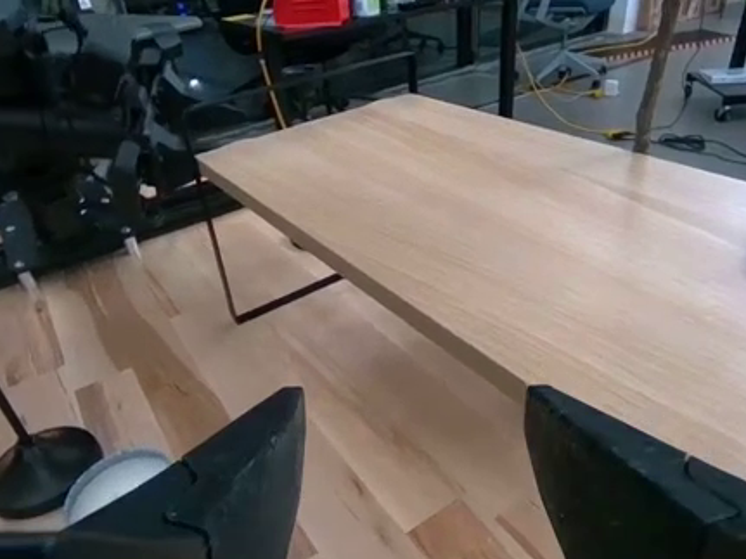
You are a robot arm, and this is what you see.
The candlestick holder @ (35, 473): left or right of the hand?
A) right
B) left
B
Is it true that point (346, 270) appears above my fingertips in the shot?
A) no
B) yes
B
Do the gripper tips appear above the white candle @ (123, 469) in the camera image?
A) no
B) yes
B
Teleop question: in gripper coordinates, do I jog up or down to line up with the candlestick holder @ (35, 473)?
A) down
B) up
A
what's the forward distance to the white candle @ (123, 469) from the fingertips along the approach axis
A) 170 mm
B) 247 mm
A
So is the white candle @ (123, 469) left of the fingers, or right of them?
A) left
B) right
A
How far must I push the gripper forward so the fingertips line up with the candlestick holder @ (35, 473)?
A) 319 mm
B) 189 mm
B
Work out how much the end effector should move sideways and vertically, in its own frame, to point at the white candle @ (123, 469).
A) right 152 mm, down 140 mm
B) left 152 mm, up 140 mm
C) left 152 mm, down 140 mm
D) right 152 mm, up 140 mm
C
